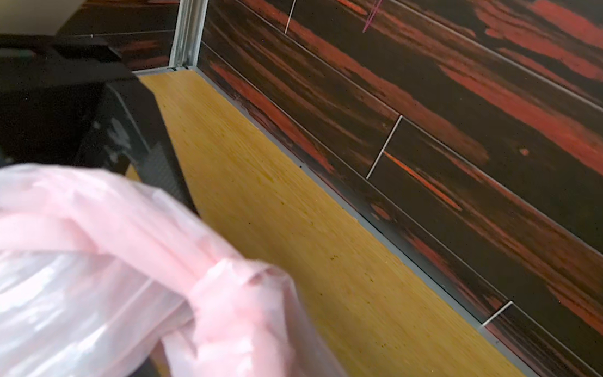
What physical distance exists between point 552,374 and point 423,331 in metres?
0.163

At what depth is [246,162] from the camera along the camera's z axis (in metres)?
0.558

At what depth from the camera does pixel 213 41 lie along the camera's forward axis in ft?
2.276

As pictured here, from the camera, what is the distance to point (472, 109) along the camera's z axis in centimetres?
44.1

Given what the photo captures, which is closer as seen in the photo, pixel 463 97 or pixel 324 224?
pixel 463 97

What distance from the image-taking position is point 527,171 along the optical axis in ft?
1.404

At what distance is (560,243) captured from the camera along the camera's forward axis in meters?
0.432

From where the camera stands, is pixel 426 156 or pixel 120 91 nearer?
pixel 120 91

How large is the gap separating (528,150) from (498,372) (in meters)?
0.236

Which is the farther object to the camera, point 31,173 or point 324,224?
point 324,224

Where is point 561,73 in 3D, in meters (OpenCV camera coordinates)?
(0.248, -0.106, 0.381)

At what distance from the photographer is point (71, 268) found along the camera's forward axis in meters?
0.066

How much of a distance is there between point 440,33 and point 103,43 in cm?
40.1

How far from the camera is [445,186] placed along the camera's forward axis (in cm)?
49.1

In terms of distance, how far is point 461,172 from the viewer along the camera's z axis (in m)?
0.472

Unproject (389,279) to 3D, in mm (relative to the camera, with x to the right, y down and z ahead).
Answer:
(110, 108, 497)

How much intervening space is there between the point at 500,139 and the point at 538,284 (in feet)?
0.534
